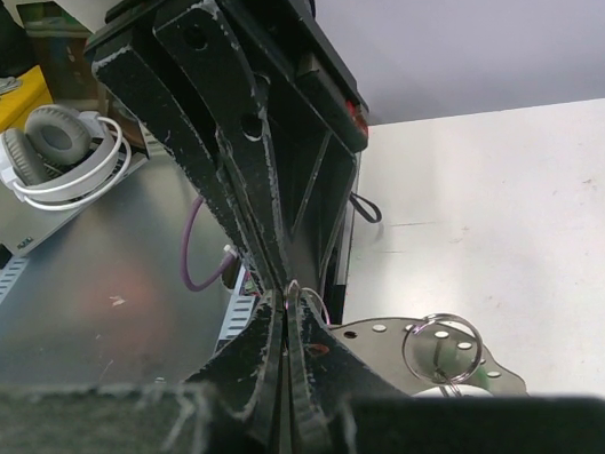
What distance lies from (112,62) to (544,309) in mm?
422

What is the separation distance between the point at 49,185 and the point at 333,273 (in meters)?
0.437

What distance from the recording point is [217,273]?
1.896 feet

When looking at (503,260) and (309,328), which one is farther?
(503,260)

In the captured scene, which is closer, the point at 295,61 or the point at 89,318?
the point at 295,61

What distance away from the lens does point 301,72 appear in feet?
0.572

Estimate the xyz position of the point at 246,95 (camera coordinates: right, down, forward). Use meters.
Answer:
(-0.017, -0.040, 0.151)

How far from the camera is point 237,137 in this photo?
0.154 m

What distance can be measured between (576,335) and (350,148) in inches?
13.23

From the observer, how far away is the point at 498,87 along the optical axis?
739 mm

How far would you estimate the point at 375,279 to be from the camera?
51.2 cm

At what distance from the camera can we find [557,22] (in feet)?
2.167

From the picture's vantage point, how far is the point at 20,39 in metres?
2.647

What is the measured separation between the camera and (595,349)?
0.406 meters

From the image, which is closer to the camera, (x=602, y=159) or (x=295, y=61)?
(x=295, y=61)

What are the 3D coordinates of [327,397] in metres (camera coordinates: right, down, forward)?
(0.004, 0.025, 0.071)

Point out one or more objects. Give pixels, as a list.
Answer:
- split ring (442, 345)

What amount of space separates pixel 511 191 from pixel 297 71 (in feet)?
1.488
